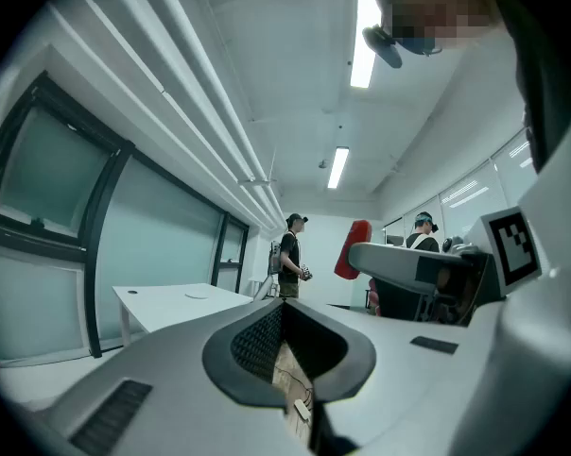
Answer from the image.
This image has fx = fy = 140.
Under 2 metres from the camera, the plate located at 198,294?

yes

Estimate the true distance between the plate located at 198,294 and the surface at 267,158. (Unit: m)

approx. 2.69 metres

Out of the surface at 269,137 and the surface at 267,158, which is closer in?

the surface at 269,137

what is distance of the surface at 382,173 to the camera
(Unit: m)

approx. 2.93 metres

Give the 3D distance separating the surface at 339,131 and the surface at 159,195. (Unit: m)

approx. 2.73 metres

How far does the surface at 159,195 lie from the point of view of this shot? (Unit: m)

approx. 1.10 metres

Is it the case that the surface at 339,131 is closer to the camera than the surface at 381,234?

yes

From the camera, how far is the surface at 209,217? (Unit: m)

approx. 1.92 metres

